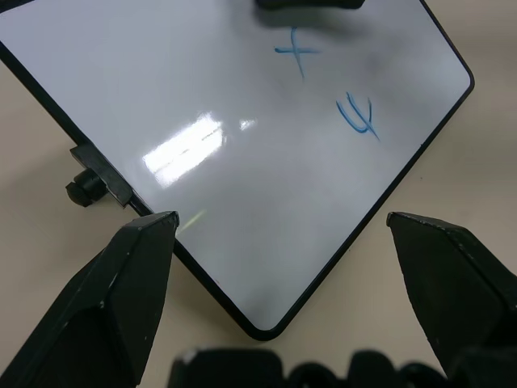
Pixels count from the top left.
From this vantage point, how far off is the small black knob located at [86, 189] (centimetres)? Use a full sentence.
The estimated depth of the small black knob located at [86, 189] from the camera is 13 cm.
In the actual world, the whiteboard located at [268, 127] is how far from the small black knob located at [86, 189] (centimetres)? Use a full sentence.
A straight line from the whiteboard located at [268, 127] to the small black knob located at [86, 189] would be 10 cm long.
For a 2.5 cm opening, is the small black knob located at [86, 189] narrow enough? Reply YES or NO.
YES
